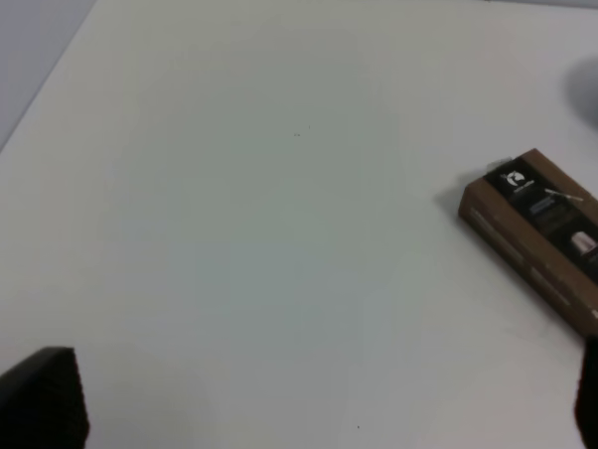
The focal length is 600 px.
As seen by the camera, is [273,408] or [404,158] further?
[404,158]

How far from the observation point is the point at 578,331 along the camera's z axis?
0.380 m

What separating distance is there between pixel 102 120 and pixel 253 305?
0.226 m

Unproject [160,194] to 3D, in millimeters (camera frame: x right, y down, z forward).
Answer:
(-105, -23, 458)

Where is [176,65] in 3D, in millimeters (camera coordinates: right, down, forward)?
(-113, -147, 558)

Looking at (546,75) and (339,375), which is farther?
(546,75)

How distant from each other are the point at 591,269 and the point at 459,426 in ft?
0.421

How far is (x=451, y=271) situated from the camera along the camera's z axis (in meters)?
0.412

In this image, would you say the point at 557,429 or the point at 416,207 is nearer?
the point at 557,429

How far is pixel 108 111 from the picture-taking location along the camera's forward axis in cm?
51.7

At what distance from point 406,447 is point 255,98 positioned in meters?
0.316

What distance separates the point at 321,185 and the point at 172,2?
11.63 inches

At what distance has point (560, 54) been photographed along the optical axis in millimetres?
564

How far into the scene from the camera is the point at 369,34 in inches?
23.12

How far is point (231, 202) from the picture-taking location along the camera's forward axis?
0.452 metres

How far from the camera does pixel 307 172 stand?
1.544 ft

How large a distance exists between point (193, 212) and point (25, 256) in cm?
11.8

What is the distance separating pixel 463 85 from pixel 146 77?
0.282 metres

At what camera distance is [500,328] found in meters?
0.384

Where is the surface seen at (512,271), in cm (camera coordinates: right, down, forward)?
(14.4, 3.2, 41.2)

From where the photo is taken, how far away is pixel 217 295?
40.0 centimetres
